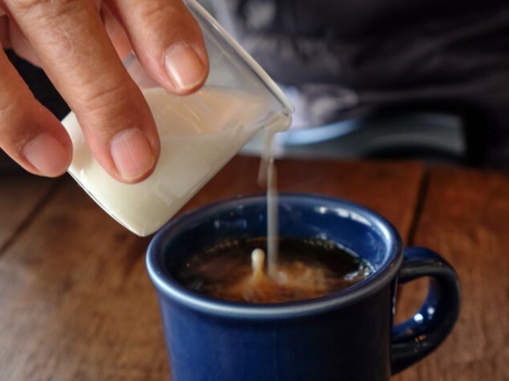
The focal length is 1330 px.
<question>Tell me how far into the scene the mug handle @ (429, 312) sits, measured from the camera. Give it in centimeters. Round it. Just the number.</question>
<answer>49</answer>
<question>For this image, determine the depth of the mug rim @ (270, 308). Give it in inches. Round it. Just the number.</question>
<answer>17</answer>
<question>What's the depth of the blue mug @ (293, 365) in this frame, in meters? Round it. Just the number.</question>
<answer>0.43</answer>
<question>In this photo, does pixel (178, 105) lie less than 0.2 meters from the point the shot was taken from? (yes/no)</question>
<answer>No</answer>
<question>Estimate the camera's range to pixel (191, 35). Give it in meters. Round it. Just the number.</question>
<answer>0.44</answer>
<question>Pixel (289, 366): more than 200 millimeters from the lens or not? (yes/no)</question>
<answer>Yes</answer>
